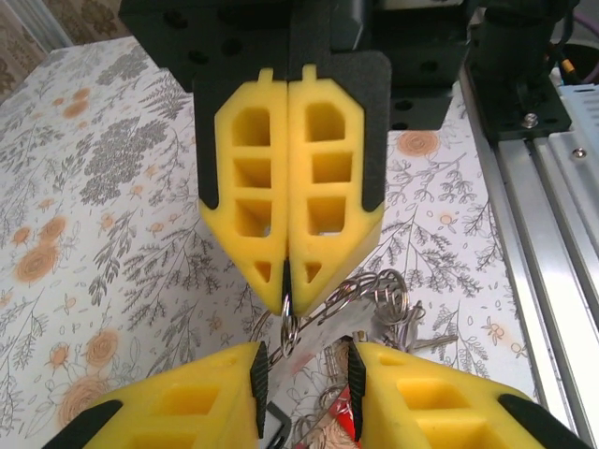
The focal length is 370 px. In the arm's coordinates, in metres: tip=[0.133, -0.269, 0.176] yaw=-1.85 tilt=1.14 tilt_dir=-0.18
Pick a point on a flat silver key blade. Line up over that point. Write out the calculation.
Flat silver key blade: at (329, 351)
Where the gripper would land: (367, 446)
Offset right in the image ~ -0.019 m
Offset up in the image ~ 0.059 m
Image right, in the arm's axes = (cos(yaw), sin(yaw)) = (cos(-1.85), sin(-1.85)) = (-0.276, -0.961)
Image up, in the arm's axes = (-sin(yaw), cos(yaw)) = (0.961, -0.276)
Move = offset right * image right + offset up * image up = -0.019 * (-0.276, -0.961) + 0.059 * (0.961, -0.276) = (0.062, 0.002) m
New position = tip + move = (0.133, -0.269) + (0.062, 0.002) = (0.195, -0.267) m
Length of the move = sqrt(0.062**2 + 0.002**2) = 0.062 m
Already lined up (within 0.02 m)? 0.062 >= 0.02, so no
